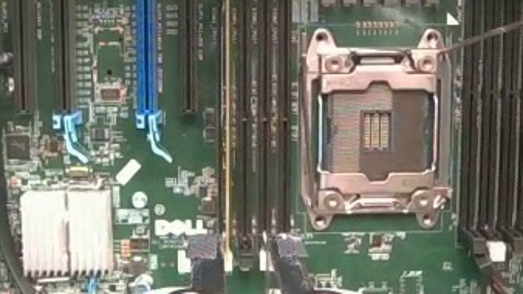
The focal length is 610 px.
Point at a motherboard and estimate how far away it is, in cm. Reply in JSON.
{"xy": [248, 30], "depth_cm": 30.7}
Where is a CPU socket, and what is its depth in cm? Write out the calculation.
Location: (375, 102)
Endpoints: (376, 48), (376, 212)
Span in the image = 212 - 48 = 164 px
Actual span ≈ 8.4 cm
Depth = focal length × actual span / span in the image = 610 × 8.4 / 164 = 31.2 cm
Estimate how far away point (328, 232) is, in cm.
31.8
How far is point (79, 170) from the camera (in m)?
0.311
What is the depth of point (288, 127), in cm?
31.0
